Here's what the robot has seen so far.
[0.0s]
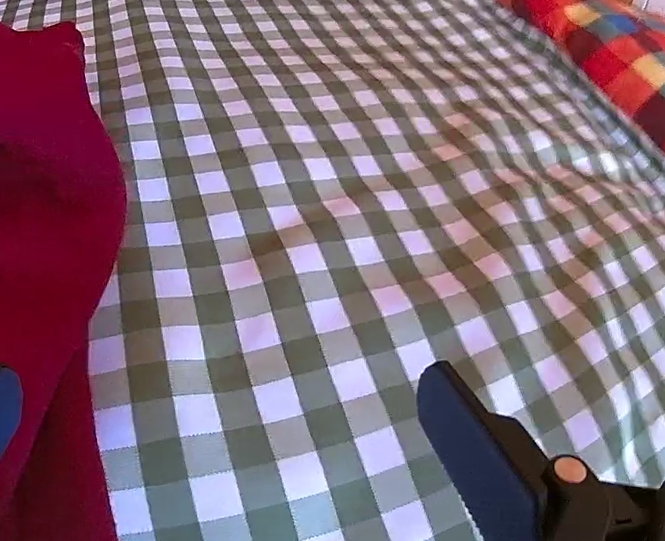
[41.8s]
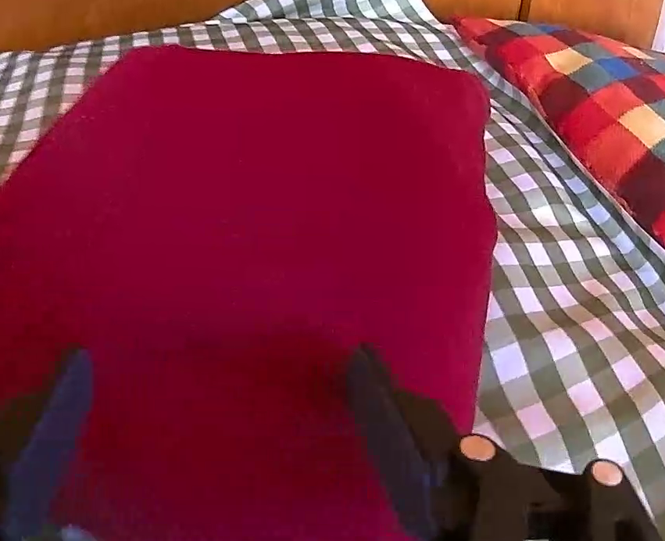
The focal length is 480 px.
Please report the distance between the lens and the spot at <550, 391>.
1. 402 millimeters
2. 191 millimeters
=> 2. 191 millimeters
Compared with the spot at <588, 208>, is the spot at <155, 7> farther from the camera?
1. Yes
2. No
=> 1. Yes
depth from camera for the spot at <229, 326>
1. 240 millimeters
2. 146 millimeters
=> 2. 146 millimeters
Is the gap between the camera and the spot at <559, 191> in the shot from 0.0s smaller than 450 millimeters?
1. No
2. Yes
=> 2. Yes
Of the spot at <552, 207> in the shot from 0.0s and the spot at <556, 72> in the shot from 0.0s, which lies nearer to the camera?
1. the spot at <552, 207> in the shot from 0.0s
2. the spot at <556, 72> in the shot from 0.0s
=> 1. the spot at <552, 207> in the shot from 0.0s
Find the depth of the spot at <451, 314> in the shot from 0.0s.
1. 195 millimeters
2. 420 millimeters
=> 1. 195 millimeters
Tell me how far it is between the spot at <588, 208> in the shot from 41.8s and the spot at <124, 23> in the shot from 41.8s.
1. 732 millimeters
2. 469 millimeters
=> 2. 469 millimeters
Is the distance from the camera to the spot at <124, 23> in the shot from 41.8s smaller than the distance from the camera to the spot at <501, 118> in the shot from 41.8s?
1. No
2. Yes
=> 1. No
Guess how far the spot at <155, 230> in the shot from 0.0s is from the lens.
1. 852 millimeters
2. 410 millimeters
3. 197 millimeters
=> 3. 197 millimeters
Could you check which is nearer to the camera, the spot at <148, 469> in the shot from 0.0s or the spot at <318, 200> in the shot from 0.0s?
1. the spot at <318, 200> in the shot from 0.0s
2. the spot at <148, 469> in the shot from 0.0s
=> 2. the spot at <148, 469> in the shot from 0.0s
